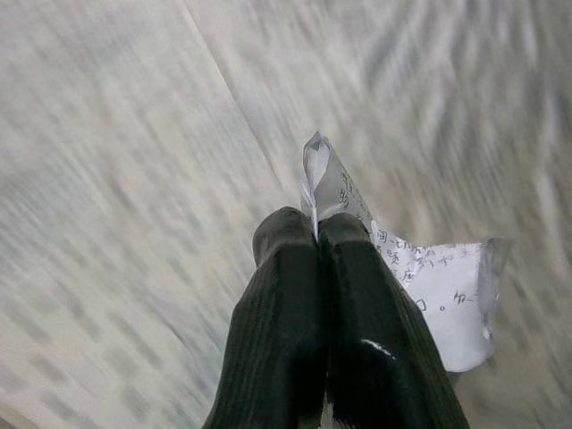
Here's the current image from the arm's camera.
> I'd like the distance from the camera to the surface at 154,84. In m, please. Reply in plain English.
Relative to the camera, the surface at 154,84 sits at a depth of 0.246 m.
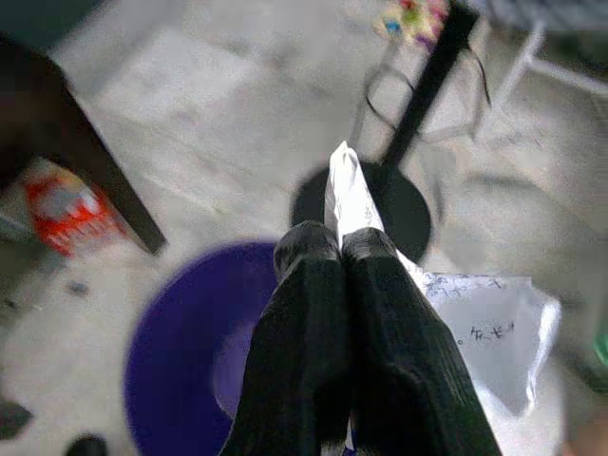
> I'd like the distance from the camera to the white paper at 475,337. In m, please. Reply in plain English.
Relative to the camera, the white paper at 475,337 sits at a depth of 0.105 m.
